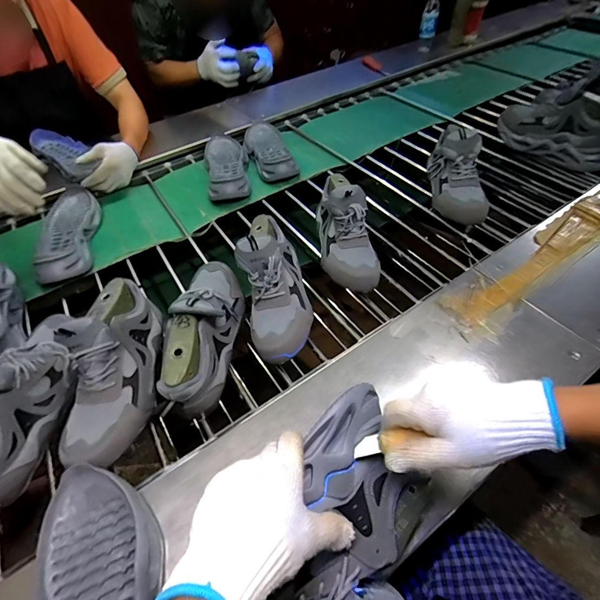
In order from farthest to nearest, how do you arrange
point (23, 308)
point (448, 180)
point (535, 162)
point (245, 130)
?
point (245, 130), point (535, 162), point (448, 180), point (23, 308)

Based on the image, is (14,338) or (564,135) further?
(564,135)

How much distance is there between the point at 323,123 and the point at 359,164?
1.041ft

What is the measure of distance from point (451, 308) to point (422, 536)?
0.337 meters

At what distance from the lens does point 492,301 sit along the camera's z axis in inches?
22.74

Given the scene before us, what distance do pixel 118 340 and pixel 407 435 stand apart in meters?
0.413

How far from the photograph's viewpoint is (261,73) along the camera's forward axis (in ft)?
4.017

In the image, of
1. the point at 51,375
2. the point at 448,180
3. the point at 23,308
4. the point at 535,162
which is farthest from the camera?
the point at 535,162

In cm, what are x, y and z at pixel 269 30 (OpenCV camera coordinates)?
(-11.8, -106.2, 133.0)

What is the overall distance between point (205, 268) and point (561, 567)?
119.8cm

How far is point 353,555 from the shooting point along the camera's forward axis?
12.64 inches

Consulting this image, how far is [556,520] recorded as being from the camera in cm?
97.3

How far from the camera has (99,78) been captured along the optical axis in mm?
993

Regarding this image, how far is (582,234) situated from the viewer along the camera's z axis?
2.180 ft

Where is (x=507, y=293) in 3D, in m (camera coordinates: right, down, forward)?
(0.359, -0.011, 0.586)

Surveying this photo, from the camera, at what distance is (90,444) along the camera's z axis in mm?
439

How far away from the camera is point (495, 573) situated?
0.460 metres

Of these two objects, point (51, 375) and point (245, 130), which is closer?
point (51, 375)

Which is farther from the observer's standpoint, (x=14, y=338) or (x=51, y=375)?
(x=14, y=338)

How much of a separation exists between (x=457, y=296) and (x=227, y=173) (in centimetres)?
65.6

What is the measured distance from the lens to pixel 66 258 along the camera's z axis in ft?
2.317

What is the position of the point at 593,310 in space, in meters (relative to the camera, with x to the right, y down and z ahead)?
(0.476, 0.017, 0.549)

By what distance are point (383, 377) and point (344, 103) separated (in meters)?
1.047
